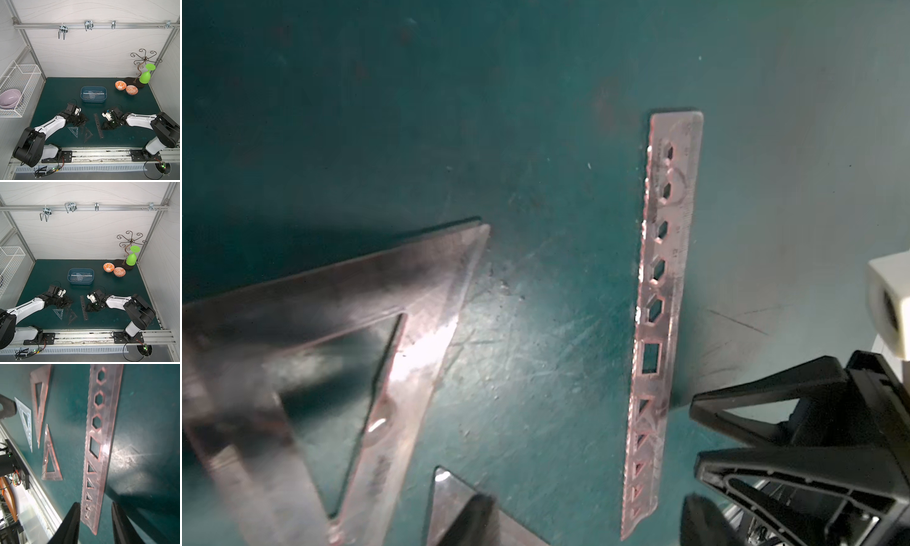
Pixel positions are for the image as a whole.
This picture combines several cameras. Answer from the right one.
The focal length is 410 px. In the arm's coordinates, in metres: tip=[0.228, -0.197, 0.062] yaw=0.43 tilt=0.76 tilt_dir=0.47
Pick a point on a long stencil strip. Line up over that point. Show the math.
Long stencil strip: pixel (660, 326)
Where the gripper would land: (478, 404)
Error right in the image ~ 0.091 m
Error up in the image ~ -0.010 m (measured in the arm's xy plane; from this camera angle, the point appears above the landing spot)
Image right, in the arm's axes = (cos(yaw), sin(yaw)) = (cos(0.43), sin(0.43)) = (0.909, 0.417)
Image up, in the arm's axes = (-sin(yaw), cos(yaw)) = (-0.417, 0.909)
Move = error right * image right + error up * image up = 0.091 * (0.909, 0.417) + (-0.010) * (-0.417, 0.909) = (0.087, 0.029) m
New position = tip + move = (0.228, -0.197) + (0.087, 0.029) = (0.315, -0.168) m
Length of the move = sqrt(0.087**2 + 0.029**2) = 0.092 m
Lined up before moving (within 0.02 m)? 0.092 >= 0.02, so no
